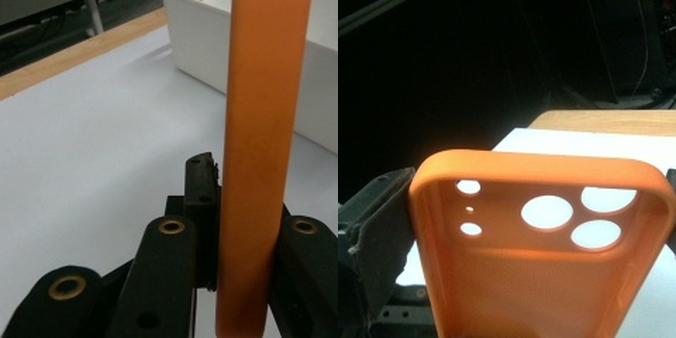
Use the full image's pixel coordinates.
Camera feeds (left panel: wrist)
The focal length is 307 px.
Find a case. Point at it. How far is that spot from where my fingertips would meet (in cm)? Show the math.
Where the fingertips would meet: at (217, 189), depth ≈ 11.4 cm
Case: at (262, 106), depth ≈ 6.1 cm
Ahead = object depth - fingertip depth = 6.1 - 11.4 = -5.3 cm
Right of the fingertips ≈ 0.5 cm
Down from the fingertips ≈ -2.0 cm
Total distance = sqrt(ahead^2 + right^2 + down^2) = sqrt((-5.3)^2 + 0.5^2 + (-2.0)^2) = 5.7 cm
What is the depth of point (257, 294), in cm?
7.7
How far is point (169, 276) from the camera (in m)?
0.059
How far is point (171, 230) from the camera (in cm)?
7.8
